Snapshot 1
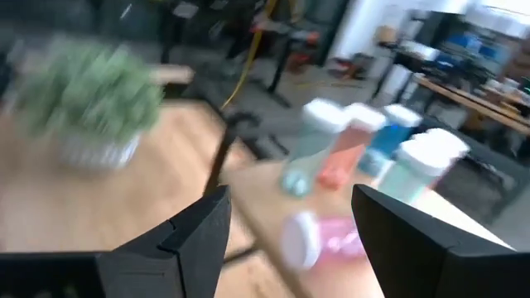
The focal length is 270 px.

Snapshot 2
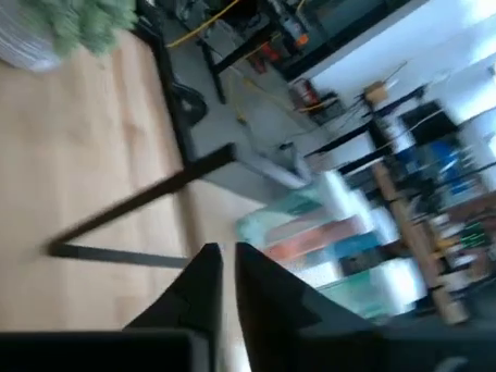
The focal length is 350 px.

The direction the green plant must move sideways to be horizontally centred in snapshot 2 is right.
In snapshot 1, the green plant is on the left.
